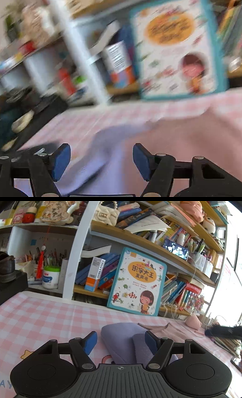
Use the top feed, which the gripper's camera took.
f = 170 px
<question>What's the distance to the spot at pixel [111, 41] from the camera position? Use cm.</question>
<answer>57.5 cm</answer>
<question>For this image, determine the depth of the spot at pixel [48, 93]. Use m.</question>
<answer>0.833 m</answer>
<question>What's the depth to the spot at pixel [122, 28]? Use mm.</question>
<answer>563 mm</answer>
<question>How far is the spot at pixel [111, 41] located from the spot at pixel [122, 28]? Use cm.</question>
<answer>6.2 cm</answer>
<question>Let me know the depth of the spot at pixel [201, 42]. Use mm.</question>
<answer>399 mm</answer>
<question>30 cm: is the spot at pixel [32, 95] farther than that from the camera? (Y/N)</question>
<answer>Y</answer>
